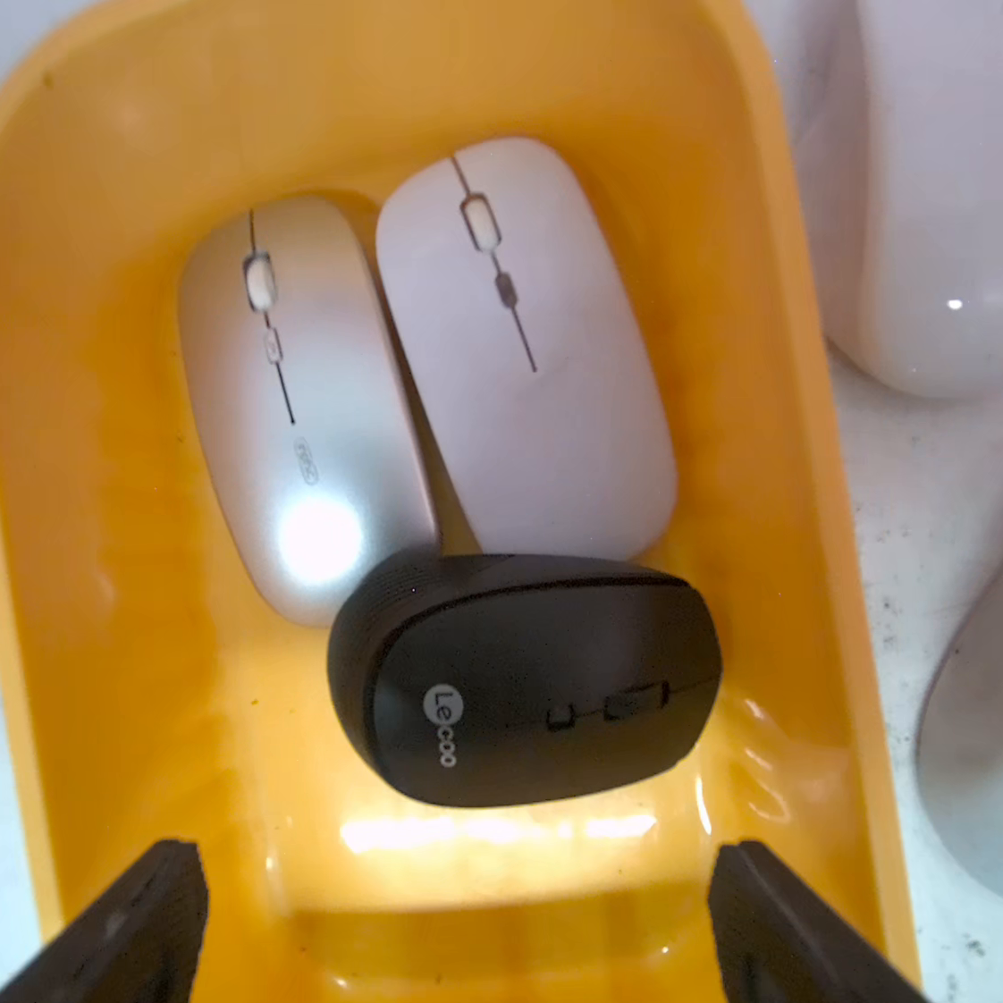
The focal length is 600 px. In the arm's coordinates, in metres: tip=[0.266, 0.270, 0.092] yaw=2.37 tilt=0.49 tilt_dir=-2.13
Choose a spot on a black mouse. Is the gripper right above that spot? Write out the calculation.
Black mouse: pixel (523, 678)
Going straight down, the gripper lands at: (500, 767)
Gap right in the image ≈ 0.005 m
Gap up in the image ≈ 0.020 m
Image right, in the arm's axes = (cos(yaw), sin(yaw)) = (cos(2.37), sin(2.37)) = (-0.717, 0.697)
Image up, in the arm's axes = (-sin(yaw), cos(yaw)) = (-0.697, -0.717)
Move = gap right × image right + gap up × image up = 0.005 × (-0.717, 0.697) + 0.020 × (-0.697, -0.717) = (-0.018, -0.011) m
New position = tip + move = (0.266, 0.270) + (-0.018, -0.011) = (0.248, 0.259) m
Distance to move = √((-0.018)² + (-0.011)²) = 0.021 m
Lined up (within 0.02 m)? 0.021 ≥ 0.02, so no
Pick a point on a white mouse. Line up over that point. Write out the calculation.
White mouse: pixel (523, 353)
Going straight down, the gripper lands at: (500, 767)
Gap right in the image ≈ 0.003 m
Gap up in the image ≈ 0.095 m
Image right, in the arm's axes = (cos(yaw), sin(yaw)) = (cos(2.37), sin(2.37)) = (-0.717, 0.697)
Image up, in the arm's axes = (-sin(yaw), cos(yaw)) = (-0.697, -0.717)
Move = gap right × image right + gap up × image up = 0.003 × (-0.717, 0.697) + 0.095 × (-0.697, -0.717) = (-0.068, -0.066) m
New position = tip + move = (0.266, 0.270) + (-0.068, -0.066) = (0.198, 0.204) m
Distance to move = √((-0.068)² + (-0.066)²) = 0.095 m
Lined up already (within 0.02 m)? 0.095 ≥ 0.02, so no
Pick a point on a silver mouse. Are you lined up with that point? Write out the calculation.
Silver mouse: pixel (289, 399)
Going straight down, the gripper lands at: (500, 767)
Gap right in the image ≈ -0.056 m
Gap up in the image ≈ 0.084 m
Image right, in the arm's axes = (cos(yaw), sin(yaw)) = (cos(2.37), sin(2.37)) = (-0.717, 0.697)
Image up, in the arm's axes = (-sin(yaw), cos(yaw)) = (-0.697, -0.717)
Move = gap right × image right + gap up × image up = -0.056 × (-0.717, 0.697) + 0.084 × (-0.697, -0.717) = (-0.018, -0.099) m
New position = tip + move = (0.266, 0.270) + (-0.018, -0.099) = (0.248, 0.171) m
Distance to move = √((-0.018)² + (-0.099)²) = 0.101 m
Lined up (within 0.02 m)? 0.101 ≥ 0.02, so no
